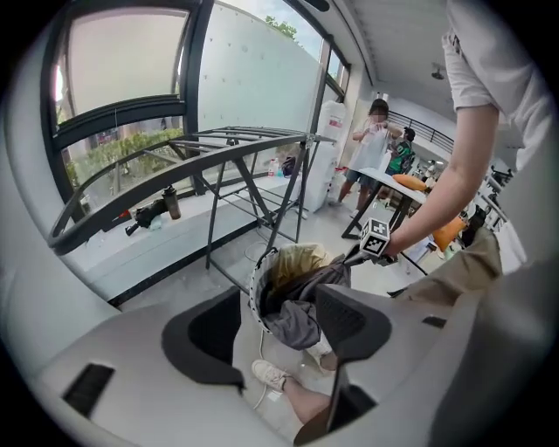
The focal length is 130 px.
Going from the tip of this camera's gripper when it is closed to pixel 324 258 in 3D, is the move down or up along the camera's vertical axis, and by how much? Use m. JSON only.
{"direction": "down", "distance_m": 0.128}

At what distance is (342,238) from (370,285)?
588 millimetres

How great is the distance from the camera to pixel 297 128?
1.554 metres

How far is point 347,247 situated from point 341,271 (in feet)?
3.244

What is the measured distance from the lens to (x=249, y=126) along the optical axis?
1.065 metres

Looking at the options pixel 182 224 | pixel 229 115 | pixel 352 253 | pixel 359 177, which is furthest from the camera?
pixel 359 177

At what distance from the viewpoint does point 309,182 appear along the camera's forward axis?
154.5 centimetres

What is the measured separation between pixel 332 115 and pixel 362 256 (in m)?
1.409

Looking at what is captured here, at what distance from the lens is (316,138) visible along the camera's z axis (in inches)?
19.58

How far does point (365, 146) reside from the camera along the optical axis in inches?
50.36

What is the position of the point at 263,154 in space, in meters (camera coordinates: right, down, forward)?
(-0.198, -0.791, 1.413)

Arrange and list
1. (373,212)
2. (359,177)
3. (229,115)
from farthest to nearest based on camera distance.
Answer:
(373,212)
(359,177)
(229,115)

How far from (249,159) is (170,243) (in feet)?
3.544

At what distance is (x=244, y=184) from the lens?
125.5 centimetres

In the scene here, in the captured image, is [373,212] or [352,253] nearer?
[352,253]

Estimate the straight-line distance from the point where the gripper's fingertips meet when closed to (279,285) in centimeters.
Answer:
71.9

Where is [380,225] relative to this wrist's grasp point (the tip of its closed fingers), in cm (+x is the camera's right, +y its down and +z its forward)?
(28.4, -4.4, 22.3)

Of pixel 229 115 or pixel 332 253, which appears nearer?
pixel 229 115

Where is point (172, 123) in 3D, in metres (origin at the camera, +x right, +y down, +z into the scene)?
(-0.738, -0.680, 0.620)

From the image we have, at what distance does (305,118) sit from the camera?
1539 mm

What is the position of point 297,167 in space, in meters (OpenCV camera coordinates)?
(0.065, -0.214, 0.484)

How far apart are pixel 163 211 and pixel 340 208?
2139 mm

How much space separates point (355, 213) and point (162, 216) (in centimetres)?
217.6

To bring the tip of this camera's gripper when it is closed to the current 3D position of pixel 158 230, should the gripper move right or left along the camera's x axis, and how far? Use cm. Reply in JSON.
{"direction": "left", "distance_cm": 72.0}

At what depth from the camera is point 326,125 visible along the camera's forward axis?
1140mm

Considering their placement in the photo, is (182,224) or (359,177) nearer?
(182,224)

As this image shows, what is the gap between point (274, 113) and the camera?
1167 millimetres
